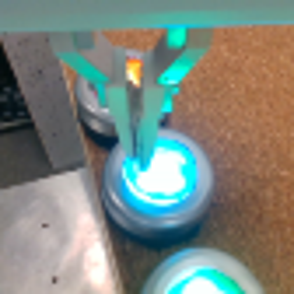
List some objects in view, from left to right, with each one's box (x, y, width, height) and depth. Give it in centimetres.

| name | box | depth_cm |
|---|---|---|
| round silver push light | [102, 130, 112, 112] | 20.9 |
| round silver push light | [140, 248, 122, 46] | 18.9 |

